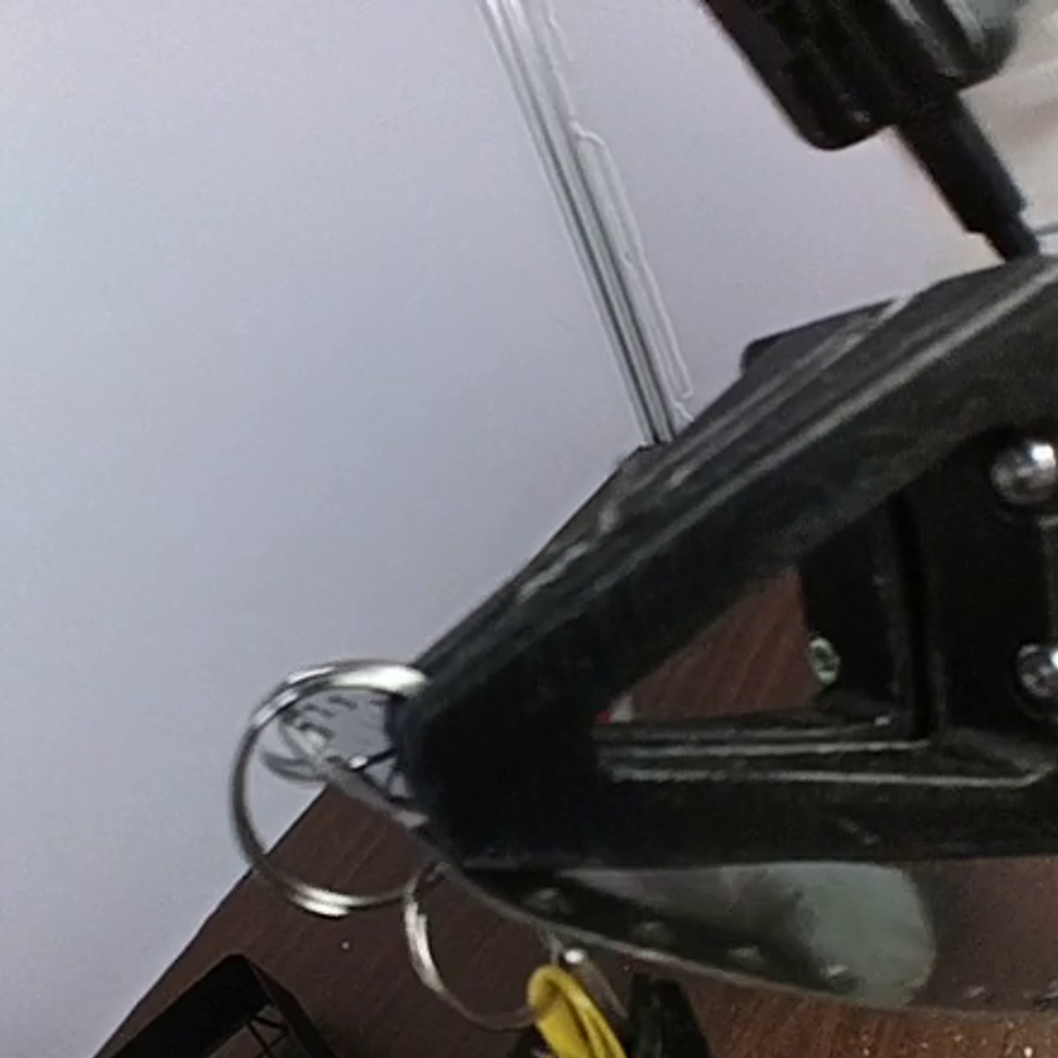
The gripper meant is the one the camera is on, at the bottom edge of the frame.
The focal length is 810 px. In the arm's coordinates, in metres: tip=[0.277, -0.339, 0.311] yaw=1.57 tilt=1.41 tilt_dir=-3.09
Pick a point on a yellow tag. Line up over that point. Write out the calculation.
Yellow tag: pixel (574, 1030)
Spot straight below the gripper: (608, 1011)
Offset right in the image ≈ 0.000 m
Offset up in the image ≈ -0.008 m
Image right, in the arm's axes = (cos(yaw), sin(yaw)) = (cos(1.57), sin(1.57)) = (0.001, 1.000)
Image up, in the arm's axes = (-sin(yaw), cos(yaw)) = (-1.000, 0.001)
Move = offset right × image right + offset up × image up = 0.000 × (0.001, 1.000) + (-0.008) × (-1.000, 0.001) = (0.008, 0.000) m
New position = tip + move = (0.277, -0.339) + (0.008, 0.000) = (0.285, -0.339) m
Distance to move = √(0.008² + 0.000²) = 0.008 m
Lined up before the move (within 0.02 m)? 0.008 < 0.02, so yes
